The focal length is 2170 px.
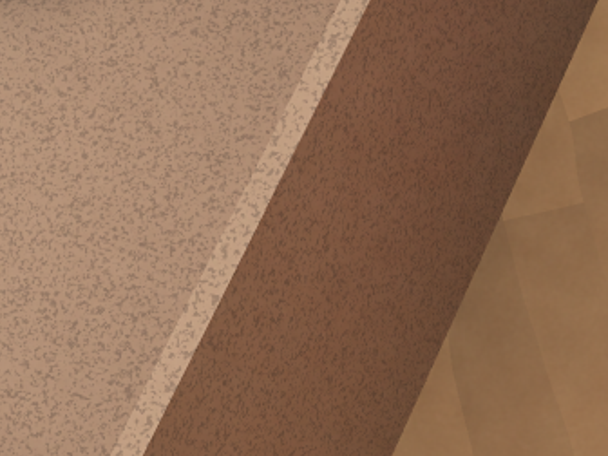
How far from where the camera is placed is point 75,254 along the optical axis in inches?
18.46

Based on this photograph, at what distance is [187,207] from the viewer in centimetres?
46.9

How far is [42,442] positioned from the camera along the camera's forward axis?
0.450 meters

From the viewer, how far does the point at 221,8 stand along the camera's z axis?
491 millimetres

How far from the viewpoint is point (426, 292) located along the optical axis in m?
0.425

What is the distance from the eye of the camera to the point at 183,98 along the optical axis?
48.2 centimetres

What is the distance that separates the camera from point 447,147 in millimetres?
409
